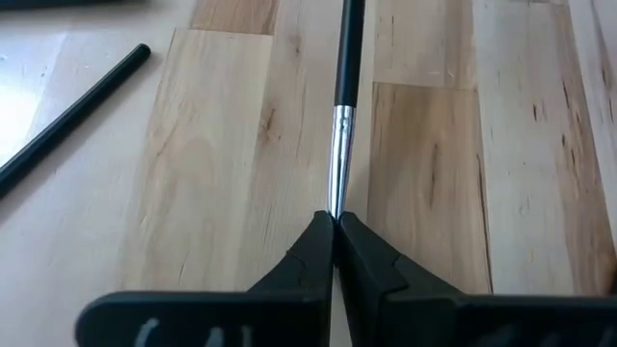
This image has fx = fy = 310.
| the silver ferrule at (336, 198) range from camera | 0.088 metres. |
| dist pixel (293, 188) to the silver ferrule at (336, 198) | 0.018 metres. |
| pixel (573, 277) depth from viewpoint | 0.095 metres. |
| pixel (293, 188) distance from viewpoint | 0.100 metres. |
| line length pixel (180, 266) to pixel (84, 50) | 0.087 metres. |
